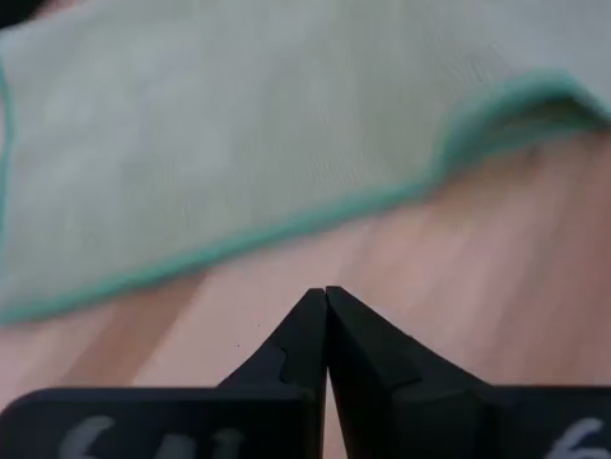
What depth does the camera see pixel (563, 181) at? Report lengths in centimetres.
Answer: Approx. 14.9 cm
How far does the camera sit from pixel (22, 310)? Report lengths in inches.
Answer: Approx. 6.7 in
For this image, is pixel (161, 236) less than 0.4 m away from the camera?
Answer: Yes
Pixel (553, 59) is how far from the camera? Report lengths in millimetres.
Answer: Approx. 170 mm
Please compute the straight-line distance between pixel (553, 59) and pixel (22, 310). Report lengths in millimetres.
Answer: Approx. 245 mm
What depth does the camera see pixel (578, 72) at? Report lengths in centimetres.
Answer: Approx. 16.5 cm
